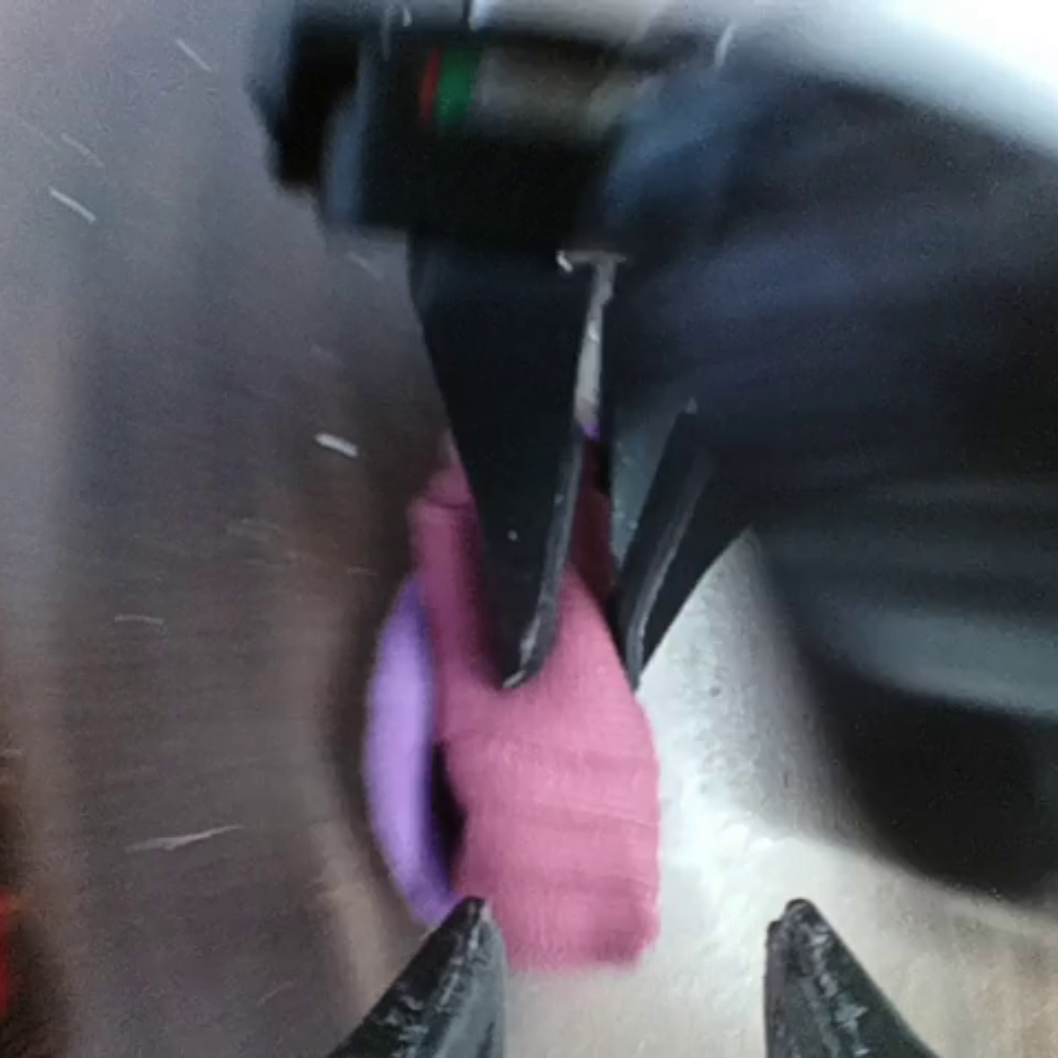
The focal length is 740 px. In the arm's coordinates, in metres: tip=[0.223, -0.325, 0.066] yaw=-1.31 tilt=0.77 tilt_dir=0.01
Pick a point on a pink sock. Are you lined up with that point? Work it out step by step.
Pink sock: at (552, 759)
Going straight down, the gripper lands at: (603, 909)
Error right in the image ≈ -0.010 m
Error up in the image ≈ 0.026 m
Image right, in the arm's axes = (cos(yaw), sin(yaw)) = (cos(-1.31), sin(-1.31)) = (0.258, -0.966)
Image up, in the arm's axes = (-sin(yaw), cos(yaw)) = (0.966, 0.258)
Move = error right · image right + error up · image up = -0.010 · (0.258, -0.966) + 0.026 · (0.966, 0.258) = (0.023, 0.016) m
New position = tip + move = (0.223, -0.325) + (0.023, 0.016) = (0.246, -0.309) m
Distance to move = √(0.023² + 0.016²) = 0.028 m
Lined up (within 0.02 m)? 0.028 ≥ 0.02, so no
